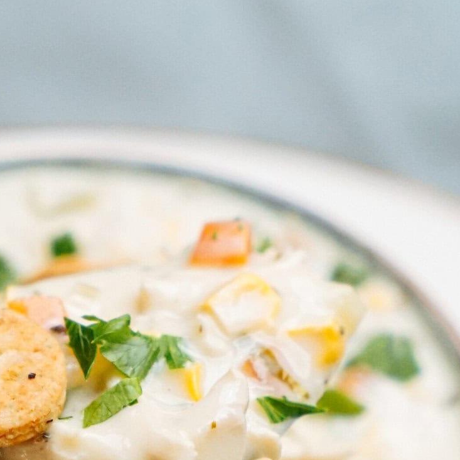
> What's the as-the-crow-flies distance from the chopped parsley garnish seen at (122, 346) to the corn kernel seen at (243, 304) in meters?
Taking depth into account, the chopped parsley garnish seen at (122, 346) and the corn kernel seen at (243, 304) are 0.020 m apart.
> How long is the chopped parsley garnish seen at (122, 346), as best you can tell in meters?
At its longest, the chopped parsley garnish seen at (122, 346) measures roughly 0.017 m.
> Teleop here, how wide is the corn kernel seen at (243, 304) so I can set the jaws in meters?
A grasp on the corn kernel seen at (243, 304) requires a jaw opening of about 0.008 m.
